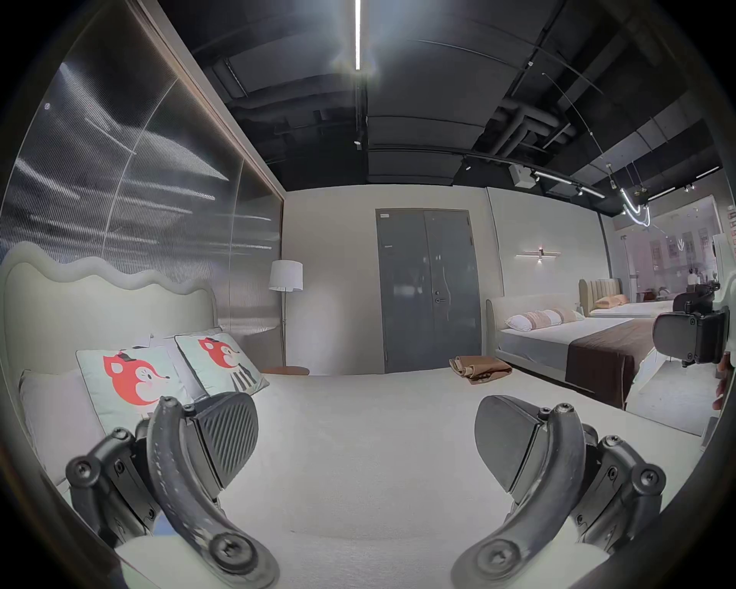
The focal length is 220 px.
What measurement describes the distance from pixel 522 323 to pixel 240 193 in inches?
143.08

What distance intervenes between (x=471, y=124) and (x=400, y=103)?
2.731 feet

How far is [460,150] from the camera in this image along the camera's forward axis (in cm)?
219.1

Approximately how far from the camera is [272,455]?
47.4 cm

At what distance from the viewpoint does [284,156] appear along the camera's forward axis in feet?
10.21

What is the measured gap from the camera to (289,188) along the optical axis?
306.5cm

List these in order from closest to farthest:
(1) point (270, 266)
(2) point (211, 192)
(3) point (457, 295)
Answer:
(2) point (211, 192) < (1) point (270, 266) < (3) point (457, 295)

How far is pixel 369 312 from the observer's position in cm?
291.3

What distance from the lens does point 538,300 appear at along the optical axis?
8.890 ft

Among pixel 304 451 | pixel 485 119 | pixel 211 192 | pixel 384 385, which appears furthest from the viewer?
pixel 485 119

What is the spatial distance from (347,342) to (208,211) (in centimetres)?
223.6

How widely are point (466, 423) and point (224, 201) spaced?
2.28 meters

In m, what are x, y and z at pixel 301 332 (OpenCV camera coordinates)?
(-0.914, 0.528, 2.859)

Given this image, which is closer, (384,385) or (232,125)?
(384,385)

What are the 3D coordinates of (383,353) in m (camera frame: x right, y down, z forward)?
(0.199, 0.813, 2.890)

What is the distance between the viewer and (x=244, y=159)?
1.82 meters

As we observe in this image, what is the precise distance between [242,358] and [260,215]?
1.93 meters

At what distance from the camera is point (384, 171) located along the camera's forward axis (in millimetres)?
2774

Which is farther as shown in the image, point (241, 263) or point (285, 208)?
point (285, 208)

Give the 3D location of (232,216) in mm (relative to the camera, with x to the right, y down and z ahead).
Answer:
(-1292, -731, 1726)

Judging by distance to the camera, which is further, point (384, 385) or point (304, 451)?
point (384, 385)

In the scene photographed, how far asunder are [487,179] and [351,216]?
246.4 cm

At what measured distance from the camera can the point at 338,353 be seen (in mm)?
2851
